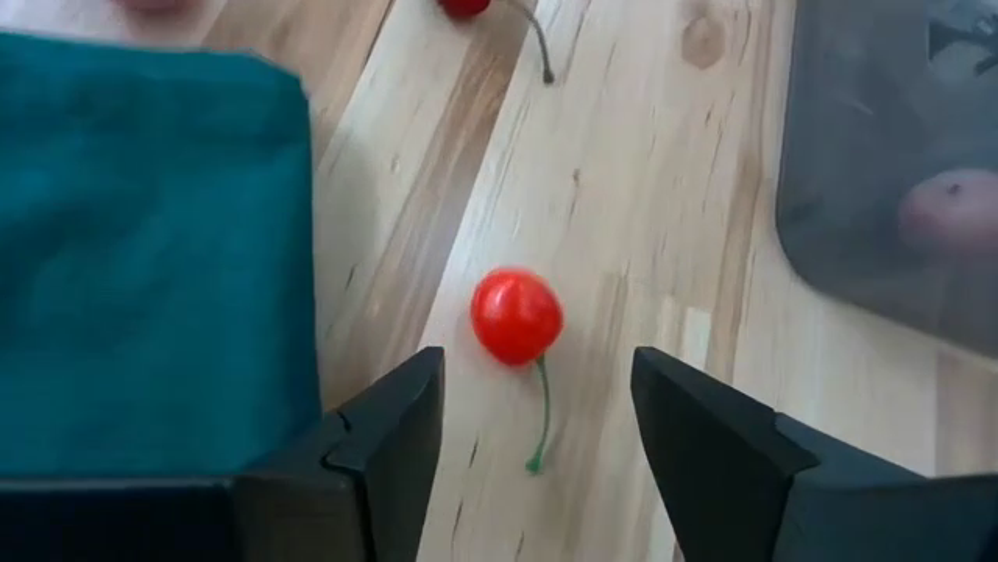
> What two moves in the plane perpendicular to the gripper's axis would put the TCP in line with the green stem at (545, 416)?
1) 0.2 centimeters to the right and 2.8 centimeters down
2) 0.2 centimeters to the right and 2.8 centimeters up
1) 0.2 centimeters to the right and 2.8 centimeters down
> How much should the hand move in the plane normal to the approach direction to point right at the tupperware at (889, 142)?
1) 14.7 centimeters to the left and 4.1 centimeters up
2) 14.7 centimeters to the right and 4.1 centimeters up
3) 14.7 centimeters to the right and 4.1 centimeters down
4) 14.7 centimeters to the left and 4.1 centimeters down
2) 14.7 centimeters to the right and 4.1 centimeters up
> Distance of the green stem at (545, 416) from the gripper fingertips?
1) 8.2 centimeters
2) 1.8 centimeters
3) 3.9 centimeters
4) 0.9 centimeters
3) 3.9 centimeters
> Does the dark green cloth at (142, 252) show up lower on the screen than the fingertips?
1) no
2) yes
1) no
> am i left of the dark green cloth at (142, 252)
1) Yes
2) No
2) No
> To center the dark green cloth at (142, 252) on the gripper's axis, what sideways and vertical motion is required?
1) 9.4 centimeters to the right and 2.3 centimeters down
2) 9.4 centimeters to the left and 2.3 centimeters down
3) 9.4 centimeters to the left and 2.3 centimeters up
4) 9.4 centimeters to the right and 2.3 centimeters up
3) 9.4 centimeters to the left and 2.3 centimeters up
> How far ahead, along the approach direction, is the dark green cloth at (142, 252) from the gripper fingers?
1.6 centimeters
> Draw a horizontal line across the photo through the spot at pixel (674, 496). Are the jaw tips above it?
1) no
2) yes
2) yes
